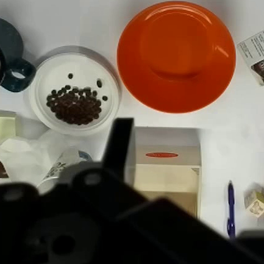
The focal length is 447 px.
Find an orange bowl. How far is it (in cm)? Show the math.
Position in the image: (177, 56)
Endpoints: (116, 56), (236, 56)
Size in pixels = 236 - 116 = 120 px
Actual size ≈ 17.7 cm
Depth = focal length × actual size / size in pixels = 447 × 17.7 / 120 = 65.9 cm
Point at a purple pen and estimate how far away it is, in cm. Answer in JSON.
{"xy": [231, 210], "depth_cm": 81.7}
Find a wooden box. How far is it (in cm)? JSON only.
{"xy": [167, 155], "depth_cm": 74.2}
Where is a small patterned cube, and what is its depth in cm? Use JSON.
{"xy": [256, 202], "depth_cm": 79.2}
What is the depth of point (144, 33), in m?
0.69
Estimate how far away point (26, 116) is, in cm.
77.0
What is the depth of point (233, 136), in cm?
76.5
